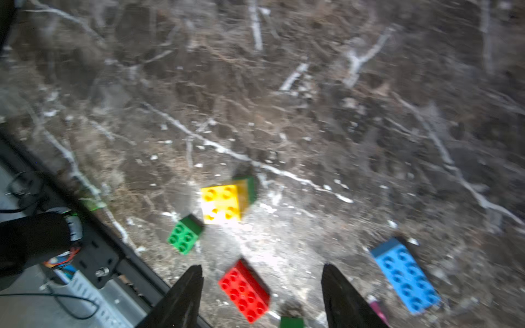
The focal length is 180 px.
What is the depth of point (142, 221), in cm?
27.1
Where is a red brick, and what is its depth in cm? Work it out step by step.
Pixel: (244, 289)
Opposite edges: (228, 271), (263, 313)
Size in pixels = sqrt((263 - 228)^2 + (313 - 271)^2) = 55 px
Real size ≈ 6.4 cm
Distance from the camera = focal length * real size / size in pixels = 180 * 6.4 / 55 = 20.9 cm
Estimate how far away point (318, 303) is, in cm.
23.2
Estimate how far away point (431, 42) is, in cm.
19.4
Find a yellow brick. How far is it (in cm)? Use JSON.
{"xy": [221, 203], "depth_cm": 18.7}
